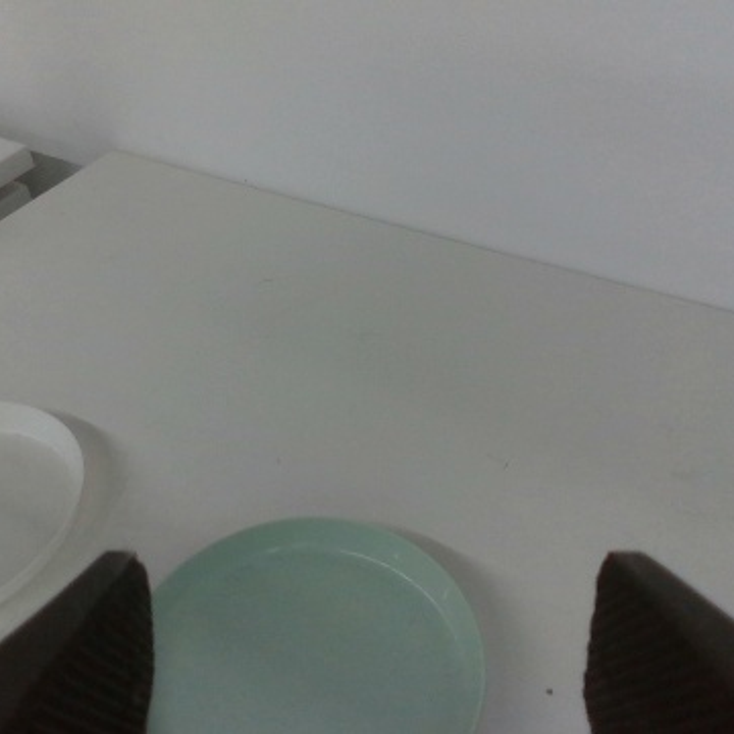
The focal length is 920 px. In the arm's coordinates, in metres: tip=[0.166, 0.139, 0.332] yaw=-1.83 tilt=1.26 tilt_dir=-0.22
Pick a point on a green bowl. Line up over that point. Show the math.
Green bowl: pixel (315, 622)
Going straight down, the gripper lands: below the picture
Error right in the picture ≈ -0.051 m
Error up in the picture ≈ 0.235 m
Picture right, in the arm's axes = (cos(yaw), sin(yaw)) = (cos(-1.83), sin(-1.83)) = (-0.256, -0.967)
Picture up, in the arm's axes = (-sin(yaw), cos(yaw)) = (0.967, -0.256)
Move = error right * picture right + error up * picture up = -0.051 * (-0.256, -0.967) + 0.235 * (0.967, -0.256) = (0.240, -0.011) m
New position = tip + move = (0.166, 0.139) + (0.240, -0.011) = (0.406, 0.128) m
Length of the move = sqrt(0.240^2 + (-0.011)^2) = 0.240 m
Lined up already (within 0.02 m)? 0.240 >= 0.02, so no
